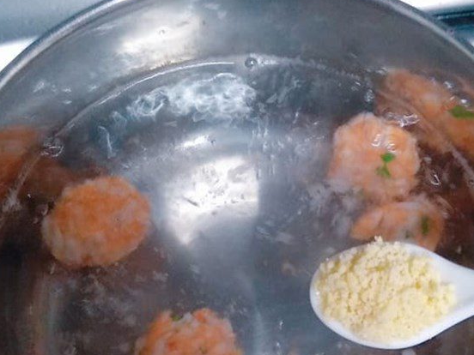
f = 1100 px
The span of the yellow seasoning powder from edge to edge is 4 cm.
